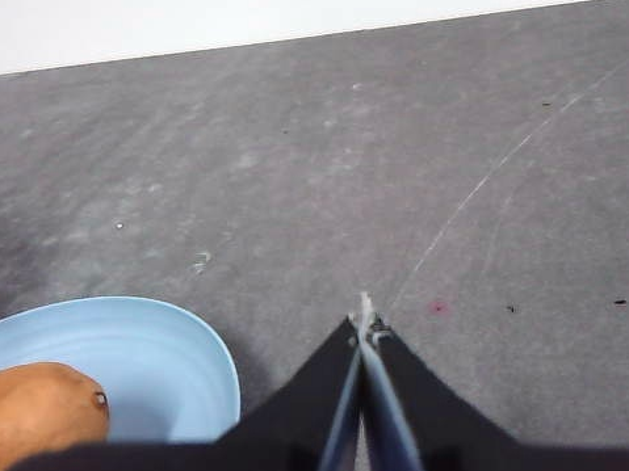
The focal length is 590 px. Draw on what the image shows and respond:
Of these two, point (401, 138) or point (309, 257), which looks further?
point (401, 138)

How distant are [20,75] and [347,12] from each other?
0.451 meters

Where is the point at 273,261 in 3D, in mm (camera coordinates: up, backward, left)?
(-16, -370, 25)

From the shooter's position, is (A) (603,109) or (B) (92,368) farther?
(A) (603,109)

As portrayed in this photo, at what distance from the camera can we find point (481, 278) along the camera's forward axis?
1.046 ft

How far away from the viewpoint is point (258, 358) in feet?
1.005

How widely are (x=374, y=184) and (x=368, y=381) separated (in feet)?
1.046

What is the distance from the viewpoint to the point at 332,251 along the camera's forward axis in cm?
36.6

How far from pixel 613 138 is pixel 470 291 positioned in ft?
0.630

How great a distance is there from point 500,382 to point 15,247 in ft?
1.155

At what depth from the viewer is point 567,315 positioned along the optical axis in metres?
0.285

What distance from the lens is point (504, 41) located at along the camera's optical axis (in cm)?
61.9

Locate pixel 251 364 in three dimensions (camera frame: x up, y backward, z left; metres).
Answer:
(-0.065, -0.305, 0.031)

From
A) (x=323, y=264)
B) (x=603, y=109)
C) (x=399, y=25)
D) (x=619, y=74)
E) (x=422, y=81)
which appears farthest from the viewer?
(x=399, y=25)

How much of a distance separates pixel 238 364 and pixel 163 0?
0.611 metres

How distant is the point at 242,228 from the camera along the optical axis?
407 mm

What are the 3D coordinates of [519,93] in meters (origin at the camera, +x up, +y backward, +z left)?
(0.124, -0.500, -0.178)

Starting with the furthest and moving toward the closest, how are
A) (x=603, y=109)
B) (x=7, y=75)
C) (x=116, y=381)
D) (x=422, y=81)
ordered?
(x=7, y=75) > (x=422, y=81) > (x=603, y=109) > (x=116, y=381)

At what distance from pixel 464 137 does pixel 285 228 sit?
0.165 m

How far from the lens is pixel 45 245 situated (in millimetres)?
438

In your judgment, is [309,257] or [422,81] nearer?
[309,257]

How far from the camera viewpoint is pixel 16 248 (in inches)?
17.39

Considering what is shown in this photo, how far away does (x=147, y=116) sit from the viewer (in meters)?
0.619
